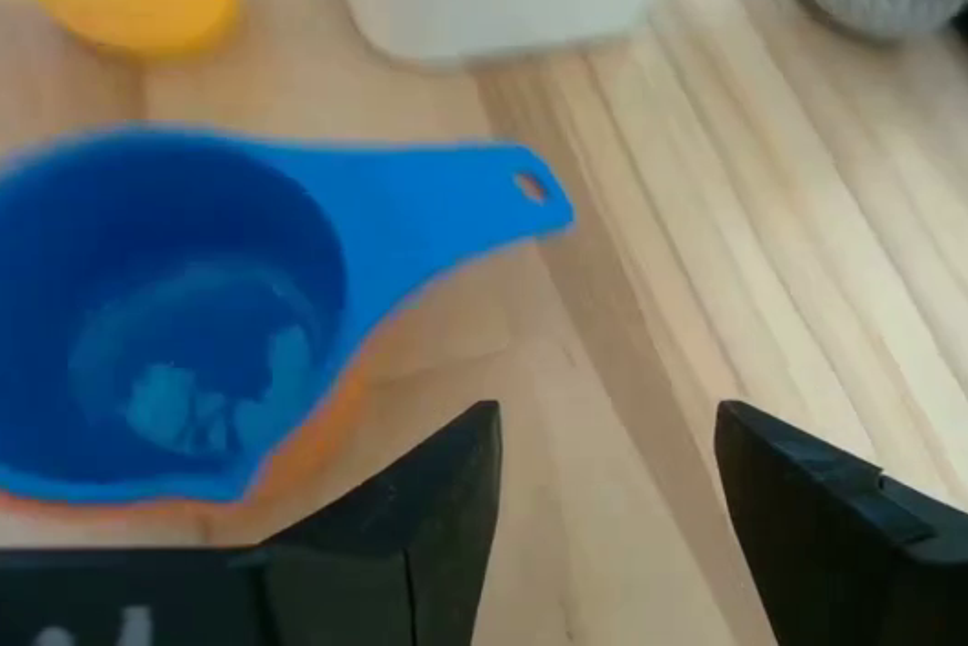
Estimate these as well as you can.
Is the blue cup near (202,258) left or right of the gripper, and by how much? Reply in plain English.
Something like 11.2 cm left.
how far ahead along the gripper direction is the blue cup near (202,258)
Reply in plain English.
The blue cup near (202,258) is 6.5 cm ahead.
Per the end effector's camera, does it need to go up or down to point at the blue cup near (202,258)? Reply in plain English.
In the picture, up.
